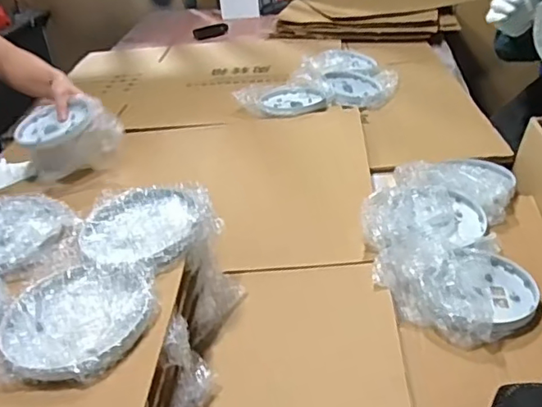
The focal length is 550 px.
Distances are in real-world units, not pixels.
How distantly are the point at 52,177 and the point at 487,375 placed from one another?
737 millimetres

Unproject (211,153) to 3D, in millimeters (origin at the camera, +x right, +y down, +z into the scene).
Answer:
(-112, -94, 1028)

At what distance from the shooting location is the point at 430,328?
64.5 centimetres

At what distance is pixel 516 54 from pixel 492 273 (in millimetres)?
605

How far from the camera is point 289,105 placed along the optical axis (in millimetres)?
1118

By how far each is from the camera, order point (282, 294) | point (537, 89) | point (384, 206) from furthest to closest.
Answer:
point (537, 89) → point (384, 206) → point (282, 294)

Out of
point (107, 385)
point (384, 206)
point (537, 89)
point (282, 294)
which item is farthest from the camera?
point (537, 89)

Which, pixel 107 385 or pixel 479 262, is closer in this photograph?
pixel 107 385

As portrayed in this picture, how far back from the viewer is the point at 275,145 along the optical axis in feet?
3.320

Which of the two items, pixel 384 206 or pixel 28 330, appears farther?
pixel 384 206

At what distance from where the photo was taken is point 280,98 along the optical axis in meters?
1.131

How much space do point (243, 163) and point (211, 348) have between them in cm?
43.5

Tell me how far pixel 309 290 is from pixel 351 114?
0.436 metres

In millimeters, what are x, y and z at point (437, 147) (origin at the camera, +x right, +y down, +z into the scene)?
(288, -97, 954)

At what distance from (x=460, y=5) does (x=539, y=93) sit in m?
0.617

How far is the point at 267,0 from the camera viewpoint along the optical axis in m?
1.782

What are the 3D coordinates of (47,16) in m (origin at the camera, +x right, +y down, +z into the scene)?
(-0.767, -0.642, 1.880)

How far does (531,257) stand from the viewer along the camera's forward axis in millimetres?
731

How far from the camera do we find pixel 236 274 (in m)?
0.712

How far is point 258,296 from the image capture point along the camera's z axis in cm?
68.9

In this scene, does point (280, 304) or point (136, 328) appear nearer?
point (136, 328)

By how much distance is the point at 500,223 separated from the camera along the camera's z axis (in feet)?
2.590

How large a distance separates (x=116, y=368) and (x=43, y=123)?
2.027ft
